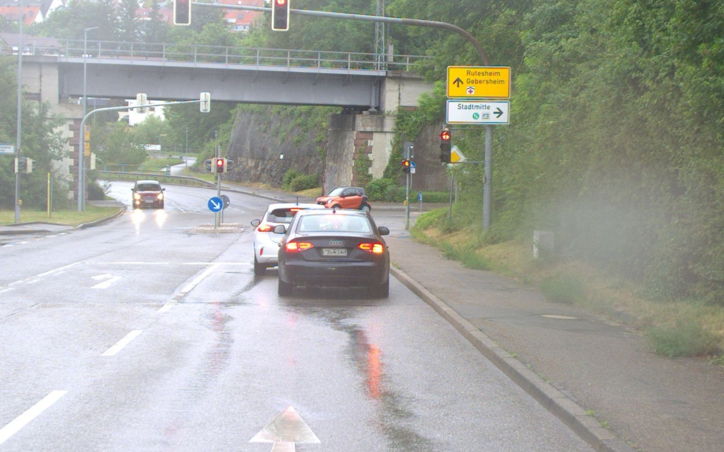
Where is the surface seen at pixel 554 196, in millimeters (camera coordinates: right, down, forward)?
(3974, -607, 32986)

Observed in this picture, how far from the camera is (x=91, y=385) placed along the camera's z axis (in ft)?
43.4

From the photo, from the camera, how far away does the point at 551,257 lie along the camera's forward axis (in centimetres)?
2999

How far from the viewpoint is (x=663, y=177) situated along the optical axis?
23235mm

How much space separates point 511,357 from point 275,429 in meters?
4.56

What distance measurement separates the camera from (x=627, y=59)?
2686 cm

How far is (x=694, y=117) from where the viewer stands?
21828 millimetres

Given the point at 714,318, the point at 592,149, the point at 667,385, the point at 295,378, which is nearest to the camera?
the point at 667,385

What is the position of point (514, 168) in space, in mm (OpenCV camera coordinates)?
(4156, -1567, 43641)

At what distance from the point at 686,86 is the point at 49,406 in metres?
12.7

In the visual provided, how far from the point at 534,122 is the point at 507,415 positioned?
102 feet

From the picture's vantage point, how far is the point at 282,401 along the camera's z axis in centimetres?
1249

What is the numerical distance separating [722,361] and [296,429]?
21.3ft

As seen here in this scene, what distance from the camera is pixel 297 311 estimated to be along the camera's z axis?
71.7ft

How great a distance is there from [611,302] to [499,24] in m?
38.2

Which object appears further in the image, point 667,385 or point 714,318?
point 714,318

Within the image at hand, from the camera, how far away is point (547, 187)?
3647 centimetres

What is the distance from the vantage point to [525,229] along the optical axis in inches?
1554

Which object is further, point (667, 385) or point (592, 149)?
point (592, 149)

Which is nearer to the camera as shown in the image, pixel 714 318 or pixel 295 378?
pixel 295 378

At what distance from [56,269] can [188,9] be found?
31.7 feet

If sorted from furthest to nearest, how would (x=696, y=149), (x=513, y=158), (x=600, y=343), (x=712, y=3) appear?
(x=513, y=158), (x=696, y=149), (x=712, y=3), (x=600, y=343)

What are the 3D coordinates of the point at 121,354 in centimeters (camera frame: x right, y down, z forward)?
(-243, 129, 1607)
